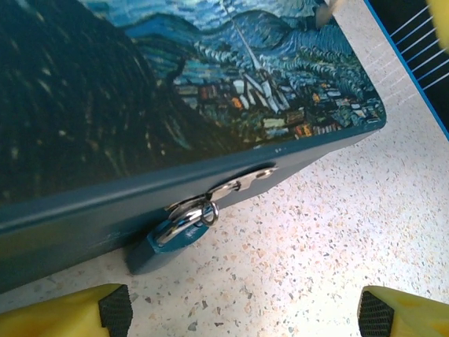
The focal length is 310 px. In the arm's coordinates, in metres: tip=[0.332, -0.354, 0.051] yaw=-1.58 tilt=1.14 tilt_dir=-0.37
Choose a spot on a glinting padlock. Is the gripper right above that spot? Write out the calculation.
Glinting padlock: at (169, 238)
Going straight down, the gripper lands at: (184, 316)
Offset right in the image ≈ -0.024 m
Offset up in the image ≈ 0.016 m
Image right, in the arm's axes = (cos(yaw), sin(yaw)) = (cos(-1.58), sin(-1.58)) = (-0.009, -1.000)
Image up, in the arm's axes = (-sin(yaw), cos(yaw)) = (1.000, -0.009)
Move = offset right × image right + offset up × image up = -0.024 × (-0.009, -1.000) + 0.016 × (1.000, -0.009) = (0.016, 0.024) m
New position = tip + move = (0.332, -0.354) + (0.016, 0.024) = (0.348, -0.330) m
Distance to move = √(0.016² + 0.024²) = 0.029 m
Lined up (within 0.02 m)? 0.029 ≥ 0.02, so no
